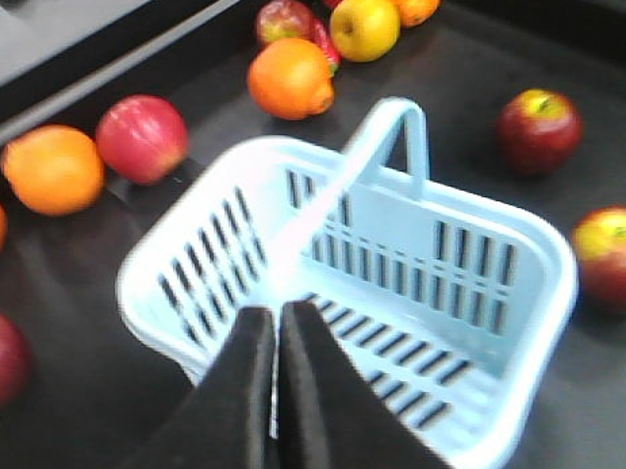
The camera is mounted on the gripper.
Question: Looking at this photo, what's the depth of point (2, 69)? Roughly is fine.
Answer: Relative to the camera, point (2, 69) sits at a depth of 908 mm.

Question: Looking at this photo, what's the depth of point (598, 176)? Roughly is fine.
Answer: Relative to the camera, point (598, 176) sits at a depth of 662 mm.

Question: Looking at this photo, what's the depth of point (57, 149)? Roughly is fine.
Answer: Relative to the camera, point (57, 149) sits at a depth of 667 mm.

